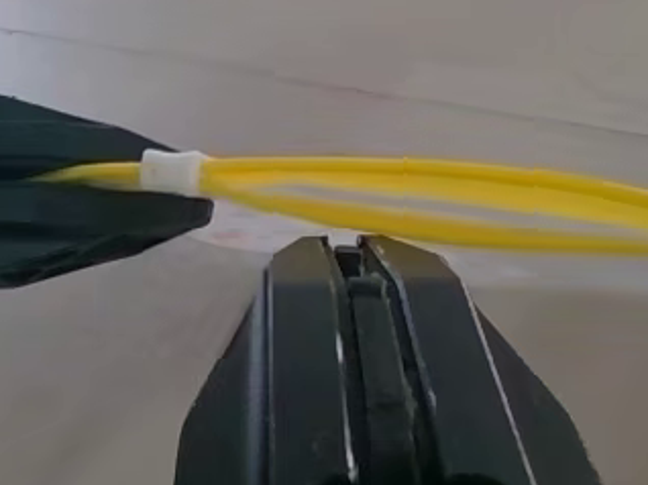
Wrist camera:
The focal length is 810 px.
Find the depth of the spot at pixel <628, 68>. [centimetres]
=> 28.8 centimetres
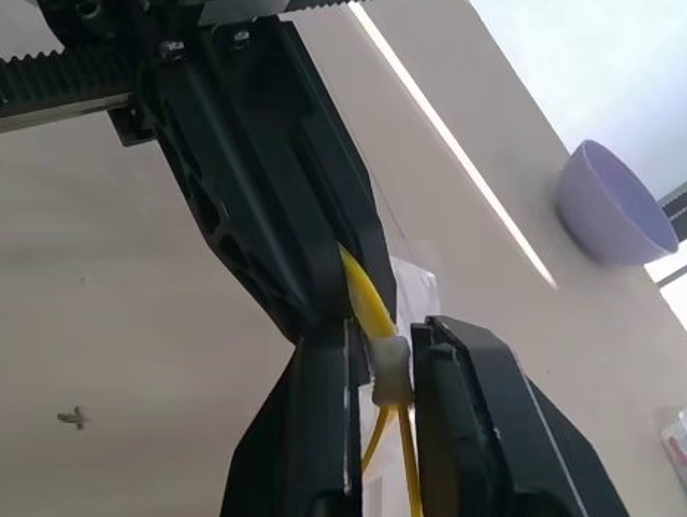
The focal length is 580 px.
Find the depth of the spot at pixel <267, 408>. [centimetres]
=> 7.4 centimetres
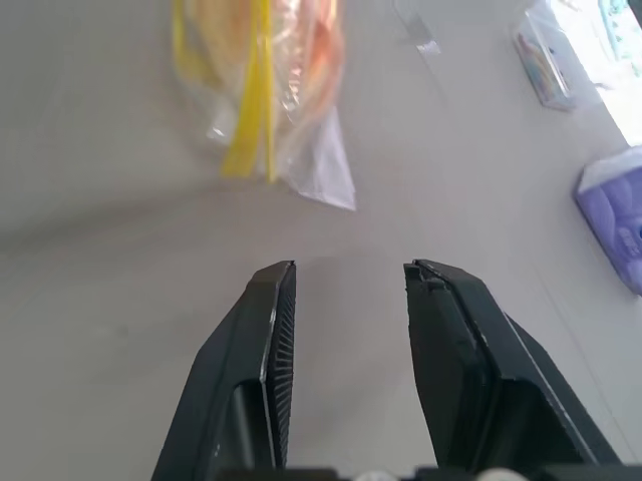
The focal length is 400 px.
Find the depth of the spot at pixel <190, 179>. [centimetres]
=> 14.2 centimetres
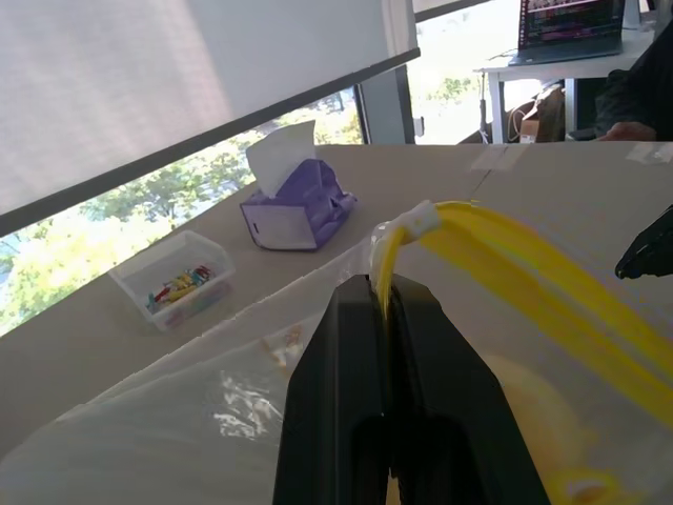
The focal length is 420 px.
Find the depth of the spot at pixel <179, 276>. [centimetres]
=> 46.5 centimetres
